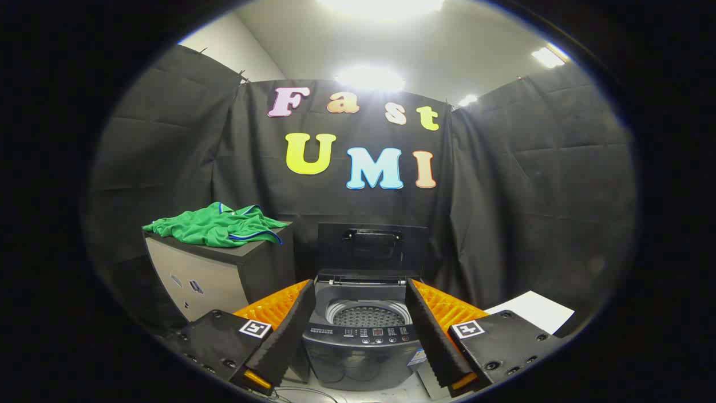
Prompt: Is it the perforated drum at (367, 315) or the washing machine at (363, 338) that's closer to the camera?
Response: The washing machine.

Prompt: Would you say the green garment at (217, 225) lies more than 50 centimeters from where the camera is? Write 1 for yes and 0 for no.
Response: 0

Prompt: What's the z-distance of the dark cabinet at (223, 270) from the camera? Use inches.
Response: 10.0 inches.

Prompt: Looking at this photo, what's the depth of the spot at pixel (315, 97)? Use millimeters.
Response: 1123 millimeters.

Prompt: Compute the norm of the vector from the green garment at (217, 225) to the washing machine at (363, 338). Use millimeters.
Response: 455 millimeters.

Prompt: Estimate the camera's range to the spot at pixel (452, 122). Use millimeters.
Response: 1247 millimeters.

